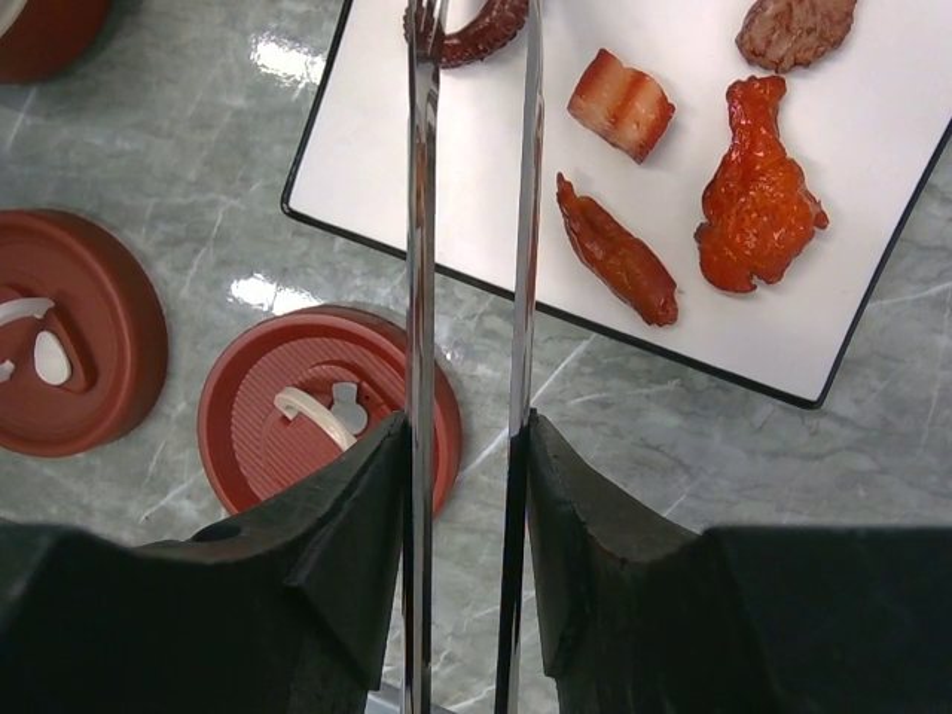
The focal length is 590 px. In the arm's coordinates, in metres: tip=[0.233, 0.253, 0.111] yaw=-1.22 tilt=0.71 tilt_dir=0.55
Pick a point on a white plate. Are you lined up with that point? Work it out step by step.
White plate: at (864, 115)
Where the gripper would land if lowered vertically: (518, 356)
Gap right in the picture ~ 0.121 m
Gap up in the picture ~ 0.089 m
Picture right, in the arm's axes = (cos(yaw), sin(yaw)) = (cos(-1.22), sin(-1.22)) = (0.344, -0.939)
Picture up, in the arm's axes = (-sin(yaw), cos(yaw)) = (0.939, 0.344)
Move = gap right * picture right + gap up * picture up = 0.121 * (0.344, -0.939) + 0.089 * (0.939, 0.344) = (0.125, -0.083) m
Goal = tip + move = (0.233, 0.253) + (0.125, -0.083) = (0.358, 0.170) m
Distance to move = sqrt(0.125**2 + (-0.083)**2) = 0.150 m
Lined up (within 0.02 m)? 0.150 >= 0.02, so no
